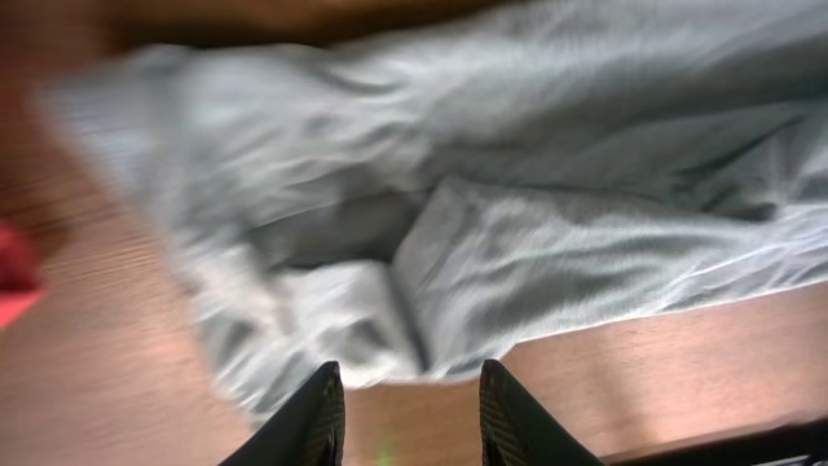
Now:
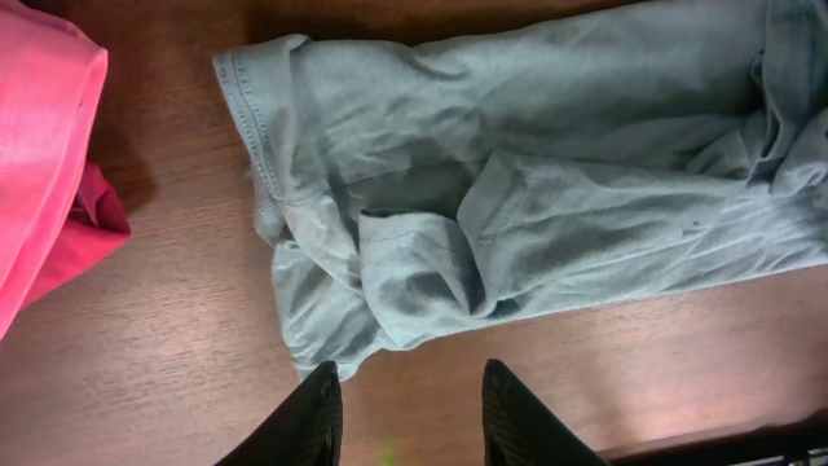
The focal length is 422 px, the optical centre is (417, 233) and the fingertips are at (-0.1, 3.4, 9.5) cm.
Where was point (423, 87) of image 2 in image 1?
[344, 104]
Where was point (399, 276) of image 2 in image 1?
[336, 328]
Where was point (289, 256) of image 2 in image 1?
[205, 310]
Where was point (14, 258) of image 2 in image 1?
out of view
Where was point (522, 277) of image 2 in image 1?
[478, 335]
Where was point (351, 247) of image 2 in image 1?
[276, 301]
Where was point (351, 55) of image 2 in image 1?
[240, 70]
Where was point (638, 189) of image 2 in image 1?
[625, 230]
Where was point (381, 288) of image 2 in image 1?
[318, 339]
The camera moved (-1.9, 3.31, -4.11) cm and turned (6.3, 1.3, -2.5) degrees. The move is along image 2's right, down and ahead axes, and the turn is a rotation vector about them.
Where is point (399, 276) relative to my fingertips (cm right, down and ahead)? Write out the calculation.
Match in image 1: (336, 328)
Lens distortion: small
With the camera's turn undone = (336, 328) rotated by (-6.3, -1.3, 2.5) degrees = (318, 375)
Shift in y = 375 - 276 = 99 px
Pixels from centre = 375 - 233 = 142 px
Depth = (focal length · move down - pixels from centre · move ahead) / shift = (422 · 3.31 - 142 · (-4.11)) / 99 = (1396.82 - (-583.62)) / 99 = 1980.44 / 99 = 20.0 cm
Right of the camera = (x - centre x) · depth / focal length = (399 - 417) · 20.0 / 422 = -0.9 cm
Down from the camera = (y - centre y) · depth / focal length = (276 - 233) · 20.0 / 422 = 2.0 cm
From the fingertips = (right, down, depth) - fingertips = (-0.9, 2.0, 20.0) - (-0.1, 3.4, 9.5) = (-0.8, -1.4, 10.5) cm
Between the fingers? no
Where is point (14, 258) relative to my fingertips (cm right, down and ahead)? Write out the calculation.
Match in image 1: out of view, so can't triangulate
Depth ≈ 15.0 cm
Right of the camera ≈ -14.5 cm
Down from the camera ≈ 0.9 cm
From the fingertips = (right, down, depth) - fingertips = (-14.5, 0.9, 15.0) - (-0.1, 3.4, 9.5) = (-14.4, -2.5, 5.5) cm
Between the fingers? no
